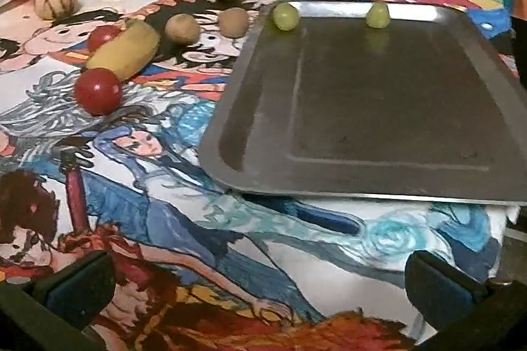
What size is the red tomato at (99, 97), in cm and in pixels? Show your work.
Physical size ~ 3.0 cm
Endpoints: (93, 68), (103, 115)
Apparent size = sqrt((103 - 93)**2 + (115 - 68)**2) = 48 px
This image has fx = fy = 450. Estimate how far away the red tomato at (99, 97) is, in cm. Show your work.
Depth = focal length * physical size / apparent size = 450 * 3.0 / 48 = 28.1 cm
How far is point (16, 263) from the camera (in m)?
0.16
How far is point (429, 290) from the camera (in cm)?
11.1
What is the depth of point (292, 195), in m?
0.21
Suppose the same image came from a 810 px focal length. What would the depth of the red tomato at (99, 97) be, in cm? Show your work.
Depth = focal length * physical size / apparent size = 810 * 3.0 / 48 = 50.6 cm
